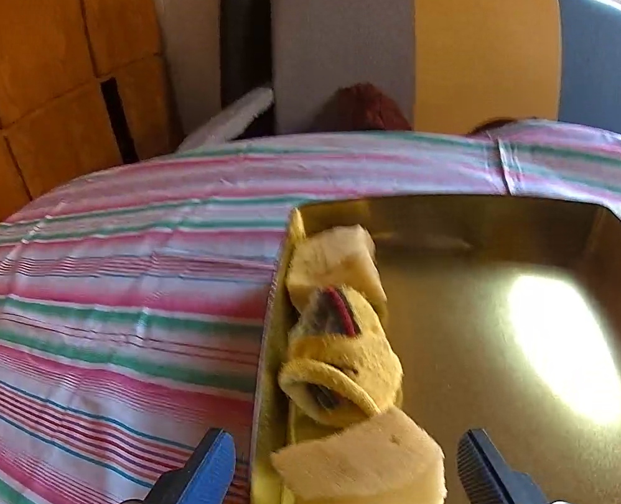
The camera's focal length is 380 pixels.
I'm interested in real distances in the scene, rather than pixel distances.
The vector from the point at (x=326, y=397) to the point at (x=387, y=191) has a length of 26.7 centimeters.
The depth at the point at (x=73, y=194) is 57.2 centimeters.
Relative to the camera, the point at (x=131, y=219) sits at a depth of 43.9 centimeters.
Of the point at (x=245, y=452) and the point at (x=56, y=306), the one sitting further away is the point at (x=56, y=306).
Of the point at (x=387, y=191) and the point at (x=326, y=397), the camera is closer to the point at (x=326, y=397).
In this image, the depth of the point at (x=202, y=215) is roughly 40.7 centimeters.
